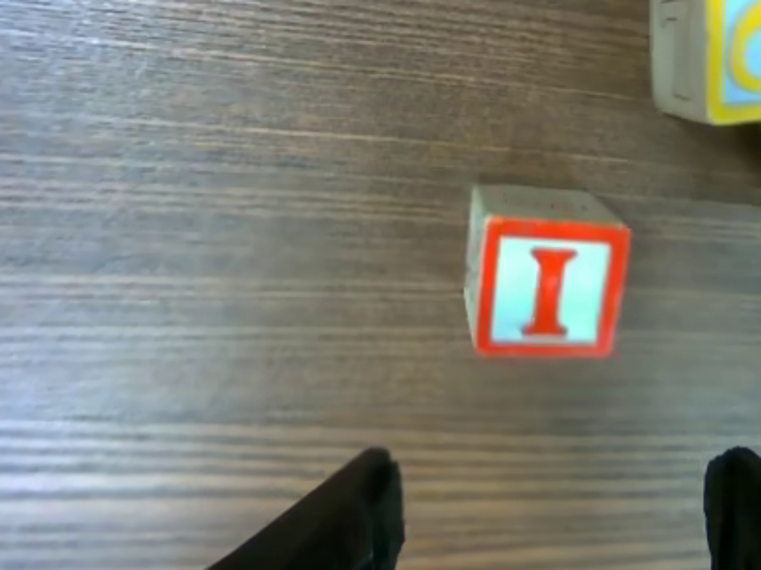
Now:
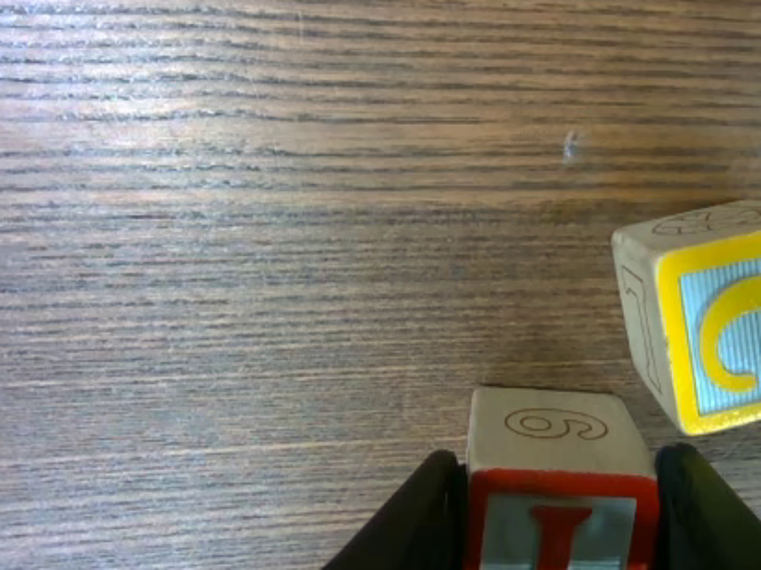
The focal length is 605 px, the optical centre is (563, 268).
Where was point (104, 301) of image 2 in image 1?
out of view
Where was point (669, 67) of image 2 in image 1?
out of view
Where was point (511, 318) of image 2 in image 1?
[558, 44]
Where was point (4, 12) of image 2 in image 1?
out of view
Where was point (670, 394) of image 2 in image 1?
[702, 88]
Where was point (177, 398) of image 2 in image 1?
[260, 76]
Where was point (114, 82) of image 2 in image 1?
out of view
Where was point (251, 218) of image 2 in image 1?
out of view
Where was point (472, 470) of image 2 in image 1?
on the gripper
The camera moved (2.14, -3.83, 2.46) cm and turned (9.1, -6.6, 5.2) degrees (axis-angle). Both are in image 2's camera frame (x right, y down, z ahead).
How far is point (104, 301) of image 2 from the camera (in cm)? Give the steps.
Same point in image 1: out of view, so can't triangulate
Depth ≈ 10.6 cm
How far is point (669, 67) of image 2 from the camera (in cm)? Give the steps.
Same point in image 1: out of view, so can't triangulate
Depth ≈ 11.1 cm
